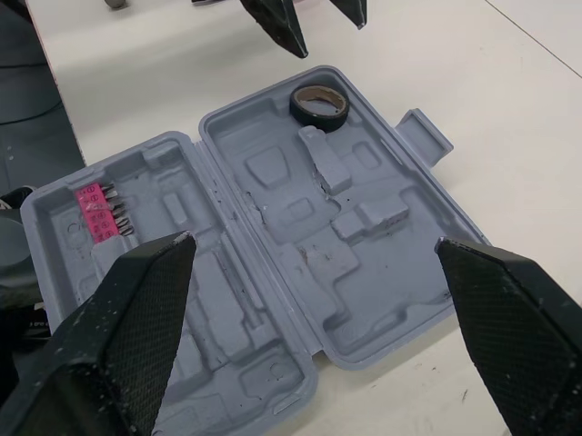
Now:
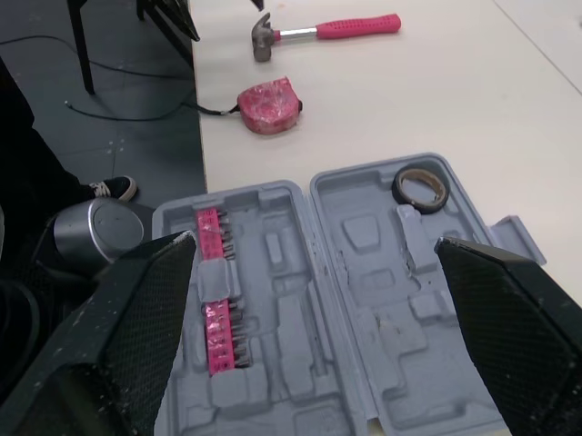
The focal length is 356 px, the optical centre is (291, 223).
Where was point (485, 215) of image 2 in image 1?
[387, 118]
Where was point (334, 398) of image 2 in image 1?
[276, 345]
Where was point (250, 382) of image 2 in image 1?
[180, 358]
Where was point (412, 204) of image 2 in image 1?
[314, 124]
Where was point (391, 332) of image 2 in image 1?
[320, 261]
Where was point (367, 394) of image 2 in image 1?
[307, 330]
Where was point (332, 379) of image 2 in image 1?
[269, 326]
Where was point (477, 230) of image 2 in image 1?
[385, 134]
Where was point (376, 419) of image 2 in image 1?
[322, 351]
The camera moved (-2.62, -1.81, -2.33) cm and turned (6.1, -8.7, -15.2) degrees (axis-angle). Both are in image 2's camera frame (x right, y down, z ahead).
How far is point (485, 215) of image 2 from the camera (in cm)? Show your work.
In image 1: (387, 118)
Lens distortion: small
With the camera's turn undone = (387, 118) rotated by (-6.1, 8.7, 15.2) degrees = (465, 190)
Shift in y = 190 − 215 = -25 px
Pixels from centre = 190 − 223 = -33 px
Depth = (focal length × move down − pixels from centre × move ahead) ÷ shift = (356 × (-1.81) − (-33) × (-2.33)) ÷ (-25) = (-644.36 − 76.89) ÷ (-25) = -721.25 ÷ (-25) = 28.9 cm
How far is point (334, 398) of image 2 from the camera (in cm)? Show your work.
In image 1: (276, 345)
Lens distortion: small
With the camera's turn undone = (276, 345) rotated by (-6.1, 8.7, 15.2) degrees = (292, 387)
Shift in x = 292 − 334 = -42 px
Pixels from centre = 292 − 291 = 1 px
Depth = (focal length × move right − pixels from centre × move ahead) ÷ shift = (356 × (-2.62) − 1 × (-2.33)) ÷ (-42) = (-932.72 − (-2.33)) ÷ (-42) = -930.39 ÷ (-42) = 22.2 cm
